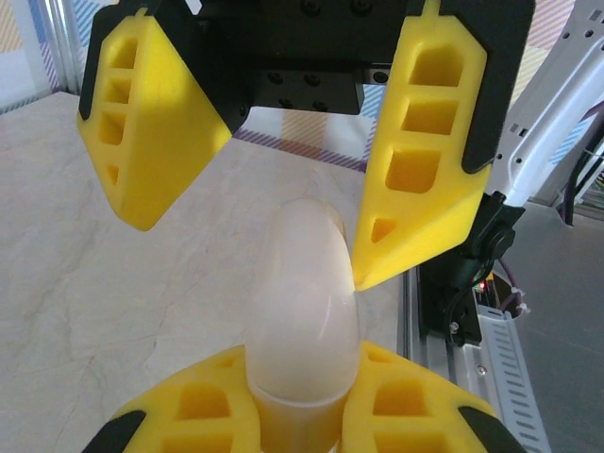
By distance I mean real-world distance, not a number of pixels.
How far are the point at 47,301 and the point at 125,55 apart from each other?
1.143ft

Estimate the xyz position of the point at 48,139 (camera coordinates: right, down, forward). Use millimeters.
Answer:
(-407, -145, 601)

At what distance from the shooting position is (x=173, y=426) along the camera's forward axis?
57 millimetres

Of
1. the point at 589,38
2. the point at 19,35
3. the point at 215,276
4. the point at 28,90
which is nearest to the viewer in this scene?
the point at 589,38

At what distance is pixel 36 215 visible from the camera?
463 millimetres

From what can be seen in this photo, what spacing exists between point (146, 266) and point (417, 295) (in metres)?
0.33

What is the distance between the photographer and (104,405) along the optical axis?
305 mm

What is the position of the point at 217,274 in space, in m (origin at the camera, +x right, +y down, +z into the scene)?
(-0.094, 0.055, 0.438)

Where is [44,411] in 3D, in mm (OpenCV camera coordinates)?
(-202, 147, 293)

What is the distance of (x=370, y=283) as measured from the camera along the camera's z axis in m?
0.09

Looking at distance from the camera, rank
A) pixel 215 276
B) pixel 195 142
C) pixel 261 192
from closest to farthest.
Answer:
pixel 195 142 → pixel 215 276 → pixel 261 192

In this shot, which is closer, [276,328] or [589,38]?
[276,328]

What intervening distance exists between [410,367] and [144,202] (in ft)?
0.30

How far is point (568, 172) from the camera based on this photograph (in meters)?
0.64

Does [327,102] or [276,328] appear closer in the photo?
[276,328]

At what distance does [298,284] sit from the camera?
0.06m

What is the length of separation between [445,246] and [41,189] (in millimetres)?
568

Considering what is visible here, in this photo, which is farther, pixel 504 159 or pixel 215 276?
pixel 215 276

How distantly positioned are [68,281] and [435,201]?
42.2 centimetres

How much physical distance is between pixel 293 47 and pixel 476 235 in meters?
0.33

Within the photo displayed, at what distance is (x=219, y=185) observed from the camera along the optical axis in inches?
22.91

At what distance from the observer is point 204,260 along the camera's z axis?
17.76 inches

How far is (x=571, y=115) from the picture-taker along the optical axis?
13.12 inches
